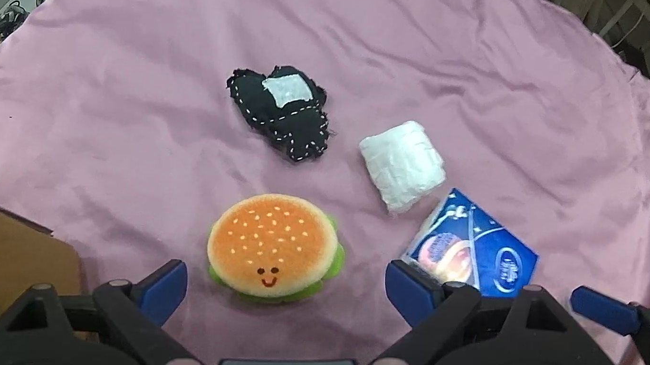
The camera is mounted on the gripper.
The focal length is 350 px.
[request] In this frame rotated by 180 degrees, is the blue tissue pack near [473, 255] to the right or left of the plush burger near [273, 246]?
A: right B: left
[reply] B
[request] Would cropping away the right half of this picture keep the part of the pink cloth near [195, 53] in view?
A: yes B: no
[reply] A
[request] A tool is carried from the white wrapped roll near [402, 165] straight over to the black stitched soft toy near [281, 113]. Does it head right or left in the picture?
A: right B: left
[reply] B
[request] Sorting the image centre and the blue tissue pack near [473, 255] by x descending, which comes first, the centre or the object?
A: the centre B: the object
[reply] B
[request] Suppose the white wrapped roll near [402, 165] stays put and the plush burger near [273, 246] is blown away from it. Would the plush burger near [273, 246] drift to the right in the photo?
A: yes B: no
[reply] B
